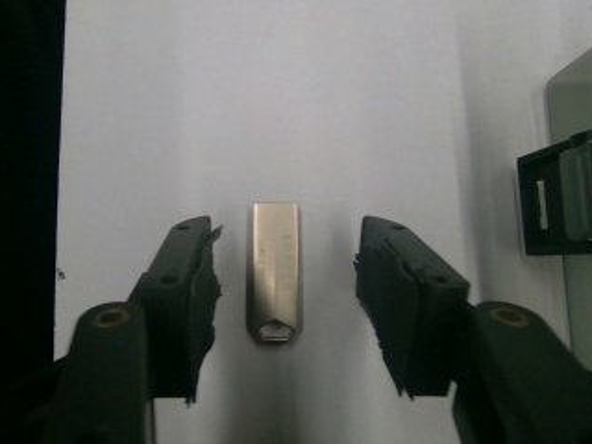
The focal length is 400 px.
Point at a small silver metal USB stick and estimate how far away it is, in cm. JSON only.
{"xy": [274, 241], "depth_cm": 11.4}
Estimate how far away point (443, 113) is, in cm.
11.6
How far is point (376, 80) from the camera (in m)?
0.118
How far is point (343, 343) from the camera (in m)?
0.112
